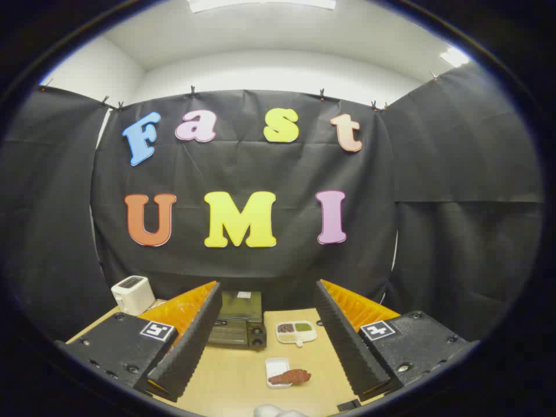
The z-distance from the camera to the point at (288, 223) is 91cm.
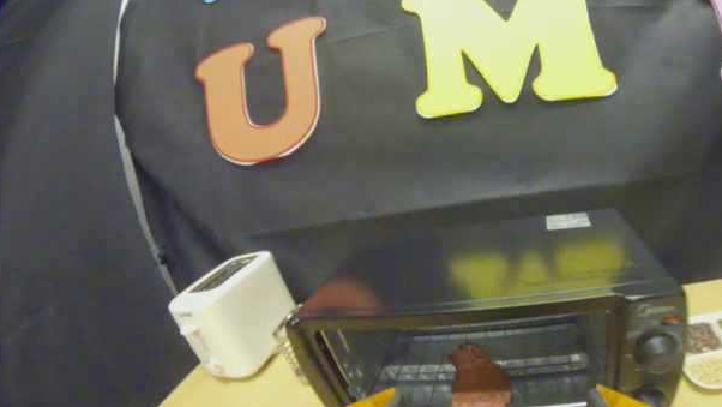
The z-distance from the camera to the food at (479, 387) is 32cm.
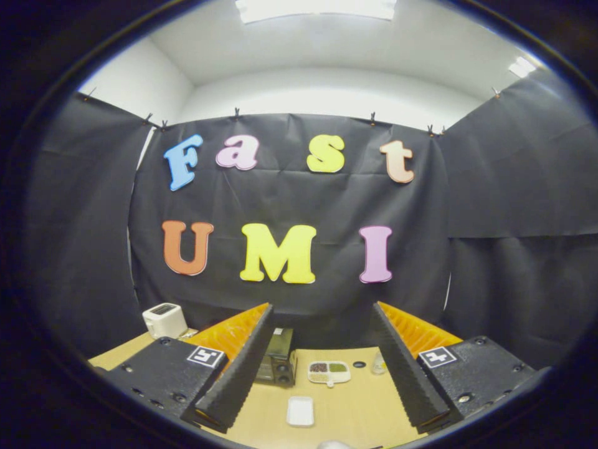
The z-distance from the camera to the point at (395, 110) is 97cm.
